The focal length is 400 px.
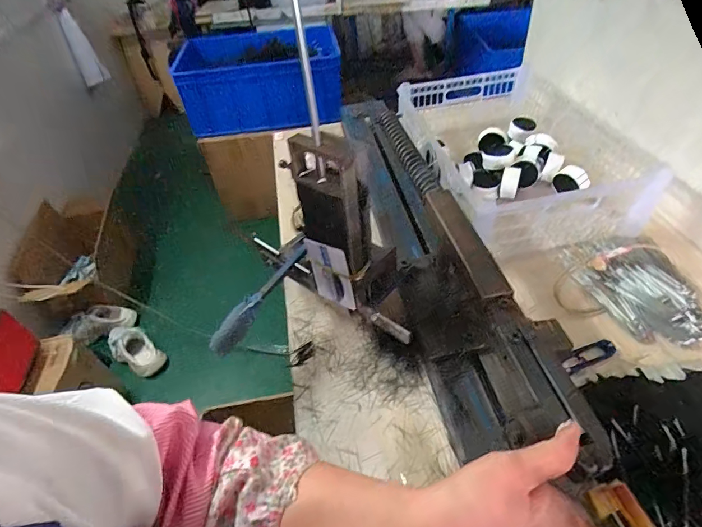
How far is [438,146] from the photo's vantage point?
683 mm

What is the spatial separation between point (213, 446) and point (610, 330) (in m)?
0.470

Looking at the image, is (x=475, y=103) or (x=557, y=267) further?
(x=475, y=103)

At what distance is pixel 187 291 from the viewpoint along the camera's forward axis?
4.429ft

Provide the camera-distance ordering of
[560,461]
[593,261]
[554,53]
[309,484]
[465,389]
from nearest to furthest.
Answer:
1. [560,461]
2. [309,484]
3. [465,389]
4. [593,261]
5. [554,53]

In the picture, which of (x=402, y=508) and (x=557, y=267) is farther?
(x=557, y=267)

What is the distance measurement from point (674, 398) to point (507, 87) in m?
0.601

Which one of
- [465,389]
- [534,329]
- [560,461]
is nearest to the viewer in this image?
[560,461]

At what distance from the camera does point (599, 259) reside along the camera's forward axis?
517mm

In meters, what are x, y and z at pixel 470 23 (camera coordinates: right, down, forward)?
(0.497, -0.998, 1.658)

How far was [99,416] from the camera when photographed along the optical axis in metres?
0.252

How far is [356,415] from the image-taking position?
453mm

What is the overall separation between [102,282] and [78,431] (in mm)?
1252

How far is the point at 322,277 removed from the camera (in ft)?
1.478

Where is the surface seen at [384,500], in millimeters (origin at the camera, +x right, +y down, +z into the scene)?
(21, 145, 244)

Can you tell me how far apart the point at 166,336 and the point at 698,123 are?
57.35 inches

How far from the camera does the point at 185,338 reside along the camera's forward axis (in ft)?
4.547

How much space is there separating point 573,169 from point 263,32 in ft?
4.531

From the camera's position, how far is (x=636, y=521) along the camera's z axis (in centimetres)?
24.2

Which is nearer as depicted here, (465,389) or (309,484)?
(309,484)

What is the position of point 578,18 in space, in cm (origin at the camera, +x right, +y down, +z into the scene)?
(37.7, -40.5, 66.1)

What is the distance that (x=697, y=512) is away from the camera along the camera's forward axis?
33.0 cm

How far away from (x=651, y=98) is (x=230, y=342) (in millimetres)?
714
